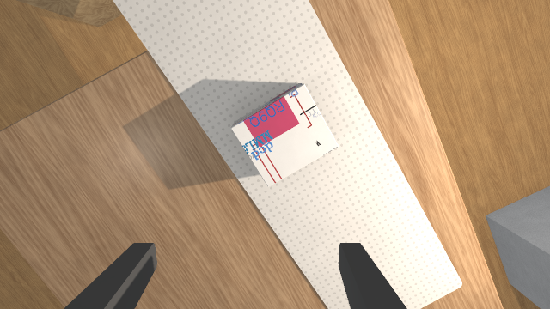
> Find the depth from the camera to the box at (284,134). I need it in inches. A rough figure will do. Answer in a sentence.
It's roughly 14 inches from the lens.
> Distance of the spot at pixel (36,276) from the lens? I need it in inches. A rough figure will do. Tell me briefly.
About 54 inches from the camera.
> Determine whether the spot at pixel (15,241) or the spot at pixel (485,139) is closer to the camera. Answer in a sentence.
That's the spot at pixel (15,241).
